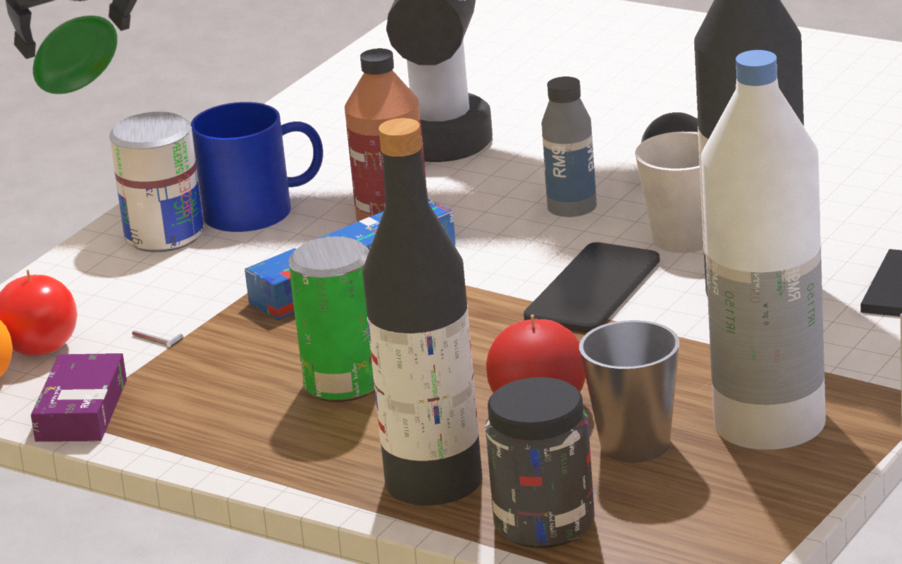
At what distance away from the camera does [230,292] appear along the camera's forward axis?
8.562 feet

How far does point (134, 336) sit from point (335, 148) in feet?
1.283

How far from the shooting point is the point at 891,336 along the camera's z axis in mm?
2444

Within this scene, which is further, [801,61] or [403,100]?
[403,100]

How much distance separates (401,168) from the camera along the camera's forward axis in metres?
2.162

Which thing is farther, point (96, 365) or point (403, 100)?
point (403, 100)

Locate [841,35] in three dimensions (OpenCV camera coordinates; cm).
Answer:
(39.6, -25.0, 300.5)

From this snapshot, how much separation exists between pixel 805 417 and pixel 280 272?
1.672ft

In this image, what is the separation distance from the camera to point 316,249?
239.8 cm

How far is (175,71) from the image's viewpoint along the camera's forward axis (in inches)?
200.51

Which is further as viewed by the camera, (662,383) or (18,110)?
(18,110)

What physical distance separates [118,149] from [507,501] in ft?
2.107

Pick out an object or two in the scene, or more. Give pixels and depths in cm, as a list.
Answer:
- can (157, 181): 265.6 cm
- mug (246, 165): 268.6 cm

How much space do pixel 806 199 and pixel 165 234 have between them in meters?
0.701

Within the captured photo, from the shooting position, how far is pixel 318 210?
2.743 metres

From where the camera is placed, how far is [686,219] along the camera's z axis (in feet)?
8.487

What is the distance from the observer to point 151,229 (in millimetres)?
2678

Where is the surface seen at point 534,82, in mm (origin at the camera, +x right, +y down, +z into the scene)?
(83, -200, 2964)
